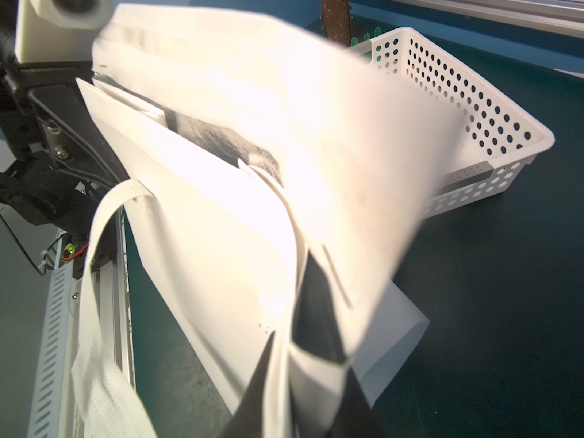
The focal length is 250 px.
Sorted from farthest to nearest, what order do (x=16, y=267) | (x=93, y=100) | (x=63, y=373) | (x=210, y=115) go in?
(x=16, y=267), (x=63, y=373), (x=93, y=100), (x=210, y=115)

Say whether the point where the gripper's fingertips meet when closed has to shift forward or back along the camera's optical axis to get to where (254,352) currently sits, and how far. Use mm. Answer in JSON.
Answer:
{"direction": "forward", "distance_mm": 58}

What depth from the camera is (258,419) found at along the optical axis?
6.4 cm

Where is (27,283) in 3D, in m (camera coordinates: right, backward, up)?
(-0.485, -0.457, -0.110)

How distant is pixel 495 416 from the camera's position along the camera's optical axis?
0.683 ft

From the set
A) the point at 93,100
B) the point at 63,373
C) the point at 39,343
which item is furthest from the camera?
the point at 39,343

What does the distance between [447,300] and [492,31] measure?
0.479 meters

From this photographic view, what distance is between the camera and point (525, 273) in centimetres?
25.2

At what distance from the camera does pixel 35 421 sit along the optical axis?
1.038 feet

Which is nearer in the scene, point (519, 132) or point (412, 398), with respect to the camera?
point (412, 398)

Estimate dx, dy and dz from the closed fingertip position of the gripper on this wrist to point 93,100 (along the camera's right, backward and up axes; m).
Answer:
(-0.110, -0.035, 0.107)

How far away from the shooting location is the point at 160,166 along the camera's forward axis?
115 mm

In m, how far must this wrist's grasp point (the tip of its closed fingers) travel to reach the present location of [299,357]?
0.021

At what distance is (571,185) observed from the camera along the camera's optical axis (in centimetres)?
28.2

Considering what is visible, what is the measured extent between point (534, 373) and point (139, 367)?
0.417 metres

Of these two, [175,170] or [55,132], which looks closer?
[175,170]

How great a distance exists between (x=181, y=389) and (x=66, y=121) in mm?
277

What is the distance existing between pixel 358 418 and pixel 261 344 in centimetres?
9.9

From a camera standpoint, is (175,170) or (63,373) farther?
(63,373)

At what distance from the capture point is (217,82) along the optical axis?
0.255 feet

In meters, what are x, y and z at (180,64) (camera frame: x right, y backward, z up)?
(-0.042, -0.091, 0.055)

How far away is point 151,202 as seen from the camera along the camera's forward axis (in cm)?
15.0

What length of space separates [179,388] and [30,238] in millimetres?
512

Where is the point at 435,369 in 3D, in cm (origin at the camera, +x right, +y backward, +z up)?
(13.4, -23.5, -13.0)

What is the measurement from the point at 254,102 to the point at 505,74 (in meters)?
0.537

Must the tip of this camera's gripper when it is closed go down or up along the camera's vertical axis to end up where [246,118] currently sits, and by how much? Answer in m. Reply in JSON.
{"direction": "up", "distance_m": 0.077}

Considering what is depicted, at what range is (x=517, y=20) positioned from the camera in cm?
36.4
